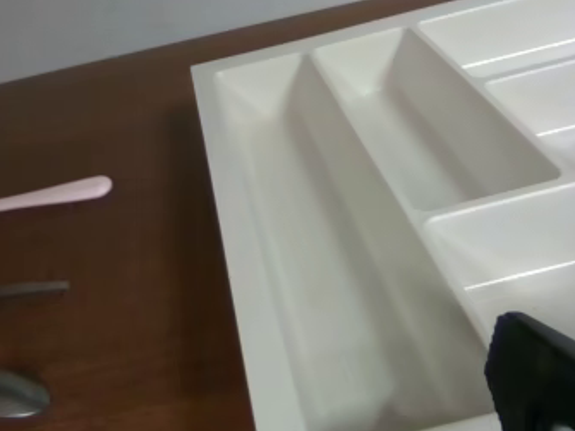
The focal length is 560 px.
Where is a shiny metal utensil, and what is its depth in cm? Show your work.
Location: (9, 395)
Endpoints: (9, 371), (9, 416)
Span in the image = 416 - 371 = 45 px
Actual span ≈ 2.2 cm
Distance = focal length * actual span / span in the image = 560 * 2.2 / 45 = 27.4 cm
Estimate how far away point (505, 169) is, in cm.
31.6
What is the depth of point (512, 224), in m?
0.272
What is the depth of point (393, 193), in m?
0.285
